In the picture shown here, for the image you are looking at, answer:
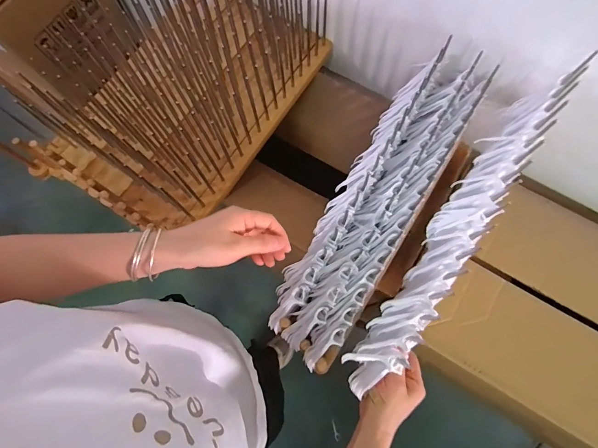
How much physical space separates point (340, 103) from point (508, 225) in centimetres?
37.4

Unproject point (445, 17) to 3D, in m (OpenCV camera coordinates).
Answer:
(0.231, -0.326, 0.526)

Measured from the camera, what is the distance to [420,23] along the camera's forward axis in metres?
0.546

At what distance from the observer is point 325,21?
0.627 meters

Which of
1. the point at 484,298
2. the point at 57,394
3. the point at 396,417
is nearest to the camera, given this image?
the point at 57,394

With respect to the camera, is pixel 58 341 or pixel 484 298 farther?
pixel 484 298

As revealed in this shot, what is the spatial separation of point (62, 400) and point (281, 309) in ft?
0.874

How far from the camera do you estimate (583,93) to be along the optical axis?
0.463 metres

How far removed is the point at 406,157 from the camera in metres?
0.491

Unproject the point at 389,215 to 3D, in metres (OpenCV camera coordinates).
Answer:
(0.124, -0.012, 0.458)

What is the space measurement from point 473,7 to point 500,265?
0.397 m

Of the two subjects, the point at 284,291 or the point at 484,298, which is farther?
the point at 484,298

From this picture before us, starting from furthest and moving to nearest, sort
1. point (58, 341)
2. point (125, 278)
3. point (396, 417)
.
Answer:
point (396, 417), point (125, 278), point (58, 341)

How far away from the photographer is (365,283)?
0.426m

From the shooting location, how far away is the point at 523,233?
54.4cm

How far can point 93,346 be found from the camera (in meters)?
0.242

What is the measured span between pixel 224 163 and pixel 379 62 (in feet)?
1.143

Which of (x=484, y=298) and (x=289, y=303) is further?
(x=484, y=298)

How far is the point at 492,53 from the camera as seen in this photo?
50.3cm

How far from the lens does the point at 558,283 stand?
0.519m

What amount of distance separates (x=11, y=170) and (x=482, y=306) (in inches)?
76.92

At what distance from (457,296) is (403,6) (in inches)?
18.54

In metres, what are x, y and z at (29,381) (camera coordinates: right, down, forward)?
(-0.152, 0.089, 0.189)
